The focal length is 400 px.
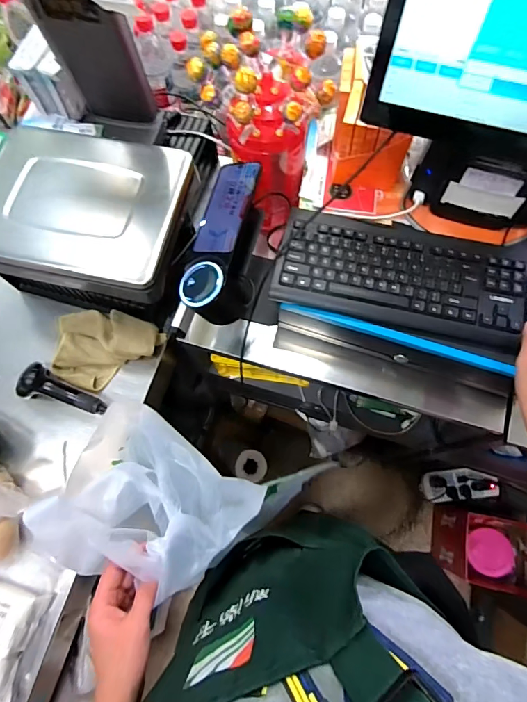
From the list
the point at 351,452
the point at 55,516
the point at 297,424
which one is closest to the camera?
the point at 55,516

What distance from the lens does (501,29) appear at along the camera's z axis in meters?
0.387

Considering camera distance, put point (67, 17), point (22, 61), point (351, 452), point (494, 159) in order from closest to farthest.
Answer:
point (494, 159) → point (67, 17) → point (22, 61) → point (351, 452)

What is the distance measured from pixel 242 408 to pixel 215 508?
773mm

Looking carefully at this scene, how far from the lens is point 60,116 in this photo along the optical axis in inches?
29.46

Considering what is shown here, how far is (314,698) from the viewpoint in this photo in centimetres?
22.1

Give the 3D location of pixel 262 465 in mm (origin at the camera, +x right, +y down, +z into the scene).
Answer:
(-3, 325, 1146)

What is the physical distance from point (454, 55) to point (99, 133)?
591 millimetres

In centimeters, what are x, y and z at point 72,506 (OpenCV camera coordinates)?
(-21.3, 17.3, 45.0)

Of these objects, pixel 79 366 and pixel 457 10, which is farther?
pixel 79 366

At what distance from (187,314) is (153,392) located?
163 mm

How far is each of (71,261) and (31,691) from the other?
2.184ft

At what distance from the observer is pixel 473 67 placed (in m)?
0.416

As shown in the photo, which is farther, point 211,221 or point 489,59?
point 211,221

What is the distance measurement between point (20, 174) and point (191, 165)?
11.03 inches

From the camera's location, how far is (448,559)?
127.2cm

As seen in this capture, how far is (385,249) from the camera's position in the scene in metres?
0.611

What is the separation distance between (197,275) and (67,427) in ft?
1.236

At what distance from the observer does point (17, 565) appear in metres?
0.630

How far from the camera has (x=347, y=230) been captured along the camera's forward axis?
0.623 m

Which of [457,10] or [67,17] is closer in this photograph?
[457,10]

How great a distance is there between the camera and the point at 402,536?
4.760 feet

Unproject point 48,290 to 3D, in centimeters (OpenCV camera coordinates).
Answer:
(-41.5, -11.6, 77.8)
